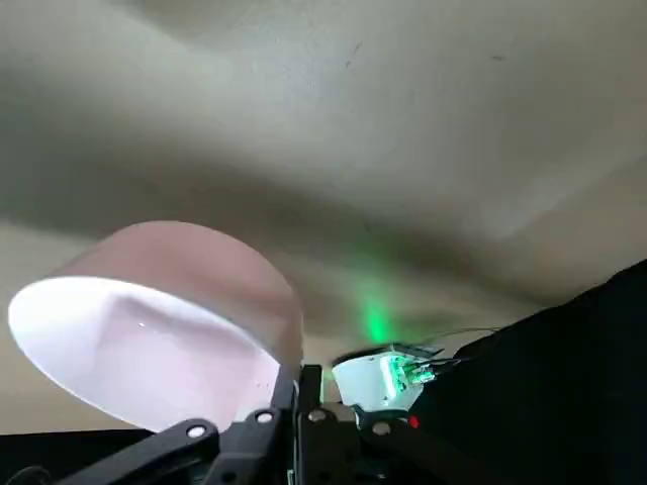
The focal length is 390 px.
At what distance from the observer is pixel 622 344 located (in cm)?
62.4

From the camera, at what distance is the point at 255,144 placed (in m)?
0.310

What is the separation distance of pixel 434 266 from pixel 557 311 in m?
0.355

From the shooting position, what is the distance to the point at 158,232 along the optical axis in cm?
14.5

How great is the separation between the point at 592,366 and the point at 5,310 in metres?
0.854

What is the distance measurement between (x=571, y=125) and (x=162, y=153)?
1.134 ft

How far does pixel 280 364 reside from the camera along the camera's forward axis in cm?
13.7

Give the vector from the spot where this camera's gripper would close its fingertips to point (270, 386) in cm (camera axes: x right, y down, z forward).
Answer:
(-1.9, 1.7, 4.1)

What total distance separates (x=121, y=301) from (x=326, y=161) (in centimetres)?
20.0

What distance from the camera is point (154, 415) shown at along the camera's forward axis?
0.197 meters

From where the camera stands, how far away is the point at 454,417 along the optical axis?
0.782m

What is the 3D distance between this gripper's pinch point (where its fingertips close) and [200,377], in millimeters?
83

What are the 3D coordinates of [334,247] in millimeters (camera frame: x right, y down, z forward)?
(11, 3, 448)

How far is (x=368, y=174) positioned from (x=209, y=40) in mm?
173

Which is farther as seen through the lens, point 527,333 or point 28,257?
point 527,333

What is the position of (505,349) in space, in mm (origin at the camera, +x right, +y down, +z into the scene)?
(351, 204, 755)

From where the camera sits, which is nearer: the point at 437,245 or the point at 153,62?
the point at 153,62

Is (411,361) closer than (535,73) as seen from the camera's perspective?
No

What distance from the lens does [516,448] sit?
0.681 meters

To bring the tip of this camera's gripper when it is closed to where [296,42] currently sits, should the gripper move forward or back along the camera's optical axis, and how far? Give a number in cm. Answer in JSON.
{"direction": "forward", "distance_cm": 9.1}

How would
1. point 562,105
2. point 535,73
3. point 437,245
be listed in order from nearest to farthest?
point 535,73 → point 562,105 → point 437,245

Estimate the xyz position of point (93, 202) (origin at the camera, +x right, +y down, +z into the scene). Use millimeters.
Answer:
(-201, -36, 338)

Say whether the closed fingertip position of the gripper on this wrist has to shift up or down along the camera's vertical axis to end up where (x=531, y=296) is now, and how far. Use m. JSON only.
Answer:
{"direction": "down", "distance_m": 0.035}

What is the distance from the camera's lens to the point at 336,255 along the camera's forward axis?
1.522ft

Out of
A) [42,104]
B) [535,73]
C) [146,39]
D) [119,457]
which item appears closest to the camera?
[119,457]

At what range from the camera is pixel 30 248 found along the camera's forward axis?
1.236 ft

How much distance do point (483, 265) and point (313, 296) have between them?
0.784 ft
